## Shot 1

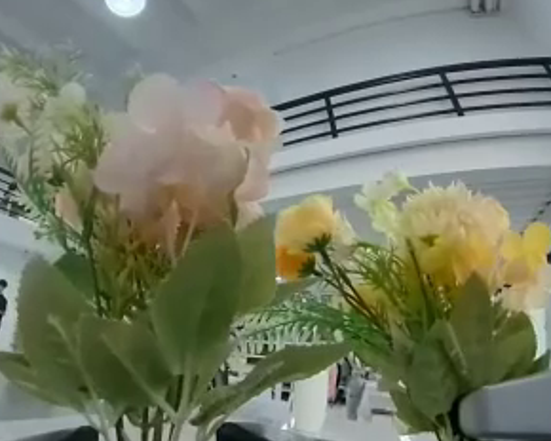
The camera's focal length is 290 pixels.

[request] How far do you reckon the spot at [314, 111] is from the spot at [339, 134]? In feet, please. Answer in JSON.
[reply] {"answer_ft": 1.4}
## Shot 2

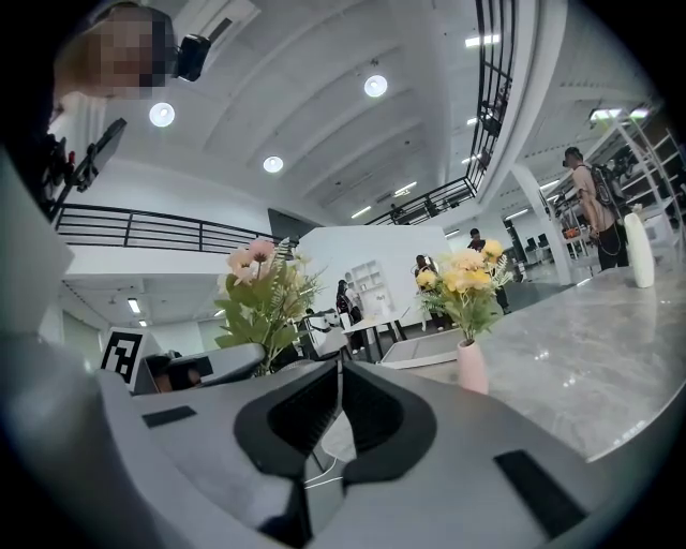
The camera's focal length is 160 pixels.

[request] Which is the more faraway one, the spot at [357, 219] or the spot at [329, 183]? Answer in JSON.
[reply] {"answer": "spot at [357, 219]"}
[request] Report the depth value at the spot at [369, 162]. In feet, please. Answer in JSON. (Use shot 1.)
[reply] {"answer_ft": 8.9}
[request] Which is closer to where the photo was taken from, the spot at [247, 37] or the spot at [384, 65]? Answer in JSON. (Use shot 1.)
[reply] {"answer": "spot at [384, 65]"}
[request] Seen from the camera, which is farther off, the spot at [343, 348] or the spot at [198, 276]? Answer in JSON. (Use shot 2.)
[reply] {"answer": "spot at [198, 276]"}
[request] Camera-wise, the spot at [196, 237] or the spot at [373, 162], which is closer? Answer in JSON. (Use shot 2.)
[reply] {"answer": "spot at [196, 237]"}
